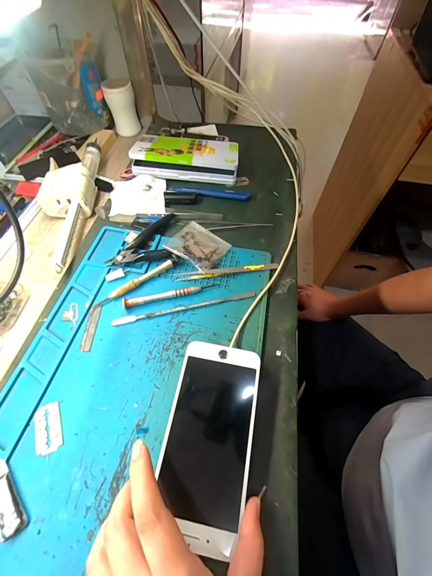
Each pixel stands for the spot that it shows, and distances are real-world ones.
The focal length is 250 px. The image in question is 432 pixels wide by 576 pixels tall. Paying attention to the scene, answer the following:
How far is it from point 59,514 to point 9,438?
82mm

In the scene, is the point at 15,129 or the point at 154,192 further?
the point at 15,129

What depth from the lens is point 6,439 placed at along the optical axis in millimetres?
232

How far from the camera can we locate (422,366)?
1011mm

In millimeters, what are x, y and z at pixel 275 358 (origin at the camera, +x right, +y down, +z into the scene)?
(64, 76, 275)

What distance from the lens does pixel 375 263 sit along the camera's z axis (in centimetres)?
103.1

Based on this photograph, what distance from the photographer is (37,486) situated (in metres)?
0.215

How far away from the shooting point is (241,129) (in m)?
0.497

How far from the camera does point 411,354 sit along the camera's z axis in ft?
3.380

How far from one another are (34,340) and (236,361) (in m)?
0.223

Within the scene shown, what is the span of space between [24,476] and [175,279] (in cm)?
23.3

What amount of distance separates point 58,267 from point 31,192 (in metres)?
0.183

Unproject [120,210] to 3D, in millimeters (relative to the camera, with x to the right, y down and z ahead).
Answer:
(-147, -119, 389)

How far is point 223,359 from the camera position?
0.255 metres

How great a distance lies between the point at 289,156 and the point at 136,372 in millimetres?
426

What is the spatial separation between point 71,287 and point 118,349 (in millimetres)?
108

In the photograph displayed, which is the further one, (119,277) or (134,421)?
(119,277)

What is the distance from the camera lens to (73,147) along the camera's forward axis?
0.473 metres

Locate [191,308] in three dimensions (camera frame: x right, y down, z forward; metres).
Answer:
(-0.029, 0.025, 0.305)

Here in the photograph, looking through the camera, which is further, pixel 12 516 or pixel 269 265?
pixel 269 265

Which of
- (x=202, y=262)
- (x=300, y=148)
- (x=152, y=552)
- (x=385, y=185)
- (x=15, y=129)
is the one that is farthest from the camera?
(x=385, y=185)

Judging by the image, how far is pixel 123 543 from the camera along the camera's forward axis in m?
0.160

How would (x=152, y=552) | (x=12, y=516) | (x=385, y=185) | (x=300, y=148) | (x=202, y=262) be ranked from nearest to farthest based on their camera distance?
(x=152, y=552), (x=12, y=516), (x=202, y=262), (x=300, y=148), (x=385, y=185)
